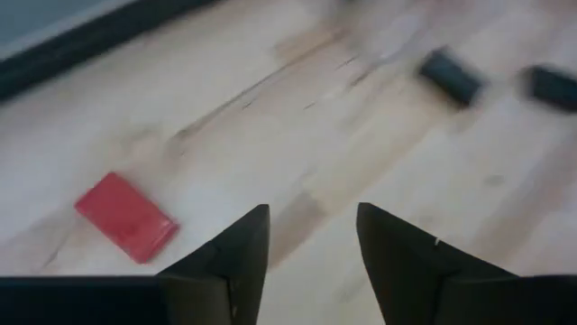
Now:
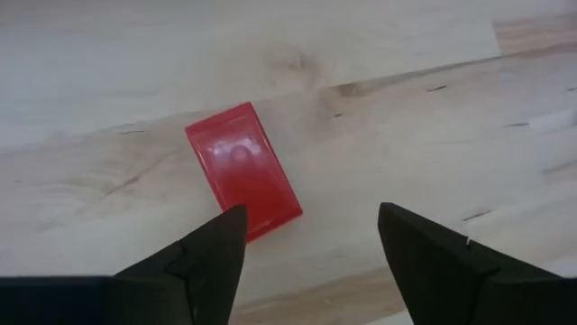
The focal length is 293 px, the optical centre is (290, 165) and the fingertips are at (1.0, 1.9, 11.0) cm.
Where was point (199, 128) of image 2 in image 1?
[82, 201]
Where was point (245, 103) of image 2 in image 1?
[109, 173]
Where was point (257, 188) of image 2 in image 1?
[137, 220]
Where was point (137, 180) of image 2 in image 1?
[54, 257]
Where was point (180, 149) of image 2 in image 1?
[78, 222]
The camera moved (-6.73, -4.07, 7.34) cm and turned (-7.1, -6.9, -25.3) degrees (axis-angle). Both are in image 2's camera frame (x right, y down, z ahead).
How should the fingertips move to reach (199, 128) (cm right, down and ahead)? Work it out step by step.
Match in image 1: (82, 201)
Lens distortion: small
Corrected for the turn = (82, 201) rotated by (7.1, 6.9, 25.3) degrees = (140, 85)
Parallax in x = 140 - 199 = -59 px
Pixels from centre = 140 - 290 = -150 px
Depth = (focal length · move right - pixels from centre · move ahead) / parallax = (293 · (-6.73) - (-150) · 7.34) / (-59) = (-1971.89 - (-1101)) / (-59) = -870.89 / (-59) = 14.8 cm
Right of the camera = (x - centre x) · depth / focal length = (199 - 290) · 14.8 / 293 = -4.6 cm
Down from the camera = (y - centre y) · depth / focal length = (128 - 165) · 14.8 / 293 = -1.9 cm
From the fingertips = (right, down, depth) - fingertips = (-4.6, -1.9, 14.8) - (1.0, 1.9, 11.0) = (-5.6, -3.8, 3.8) cm
Between the fingers? no
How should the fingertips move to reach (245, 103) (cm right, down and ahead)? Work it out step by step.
Match in image 1: (109, 173)
Lens distortion: small
Corrected for the turn = (109, 173) rotated by (7.1, 6.9, 25.3) degrees = (171, 71)
Parallax in x = 171 - 245 = -74 px
Pixels from centre = 171 - 290 = -119 px
Depth = (focal length · move right - pixels from centre · move ahead) / parallax = (293 · (-6.73) - (-119) · 7.34) / (-74) = (-1971.89 - (-873.46)) / (-74) = -1098.43 / (-74) = 14.8 cm
Right of the camera = (x - centre x) · depth / focal length = (245 - 290) · 14.8 / 293 = -2.3 cm
Down from the camera = (y - centre y) · depth / focal length = (103 - 165) · 14.8 / 293 = -3.1 cm
From the fingertips = (right, down, depth) - fingertips = (-2.3, -3.1, 14.8) - (1.0, 1.9, 11.0) = (-3.3, -5.0, 3.8) cm
Between the fingers? no
